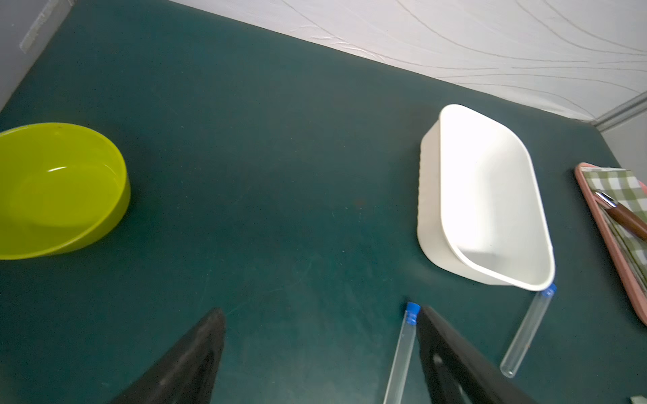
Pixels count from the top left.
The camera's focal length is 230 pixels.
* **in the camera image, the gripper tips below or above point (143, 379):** above
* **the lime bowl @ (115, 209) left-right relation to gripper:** left
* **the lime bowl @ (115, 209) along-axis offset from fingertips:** 11.2 cm
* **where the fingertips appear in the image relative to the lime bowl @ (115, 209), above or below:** below
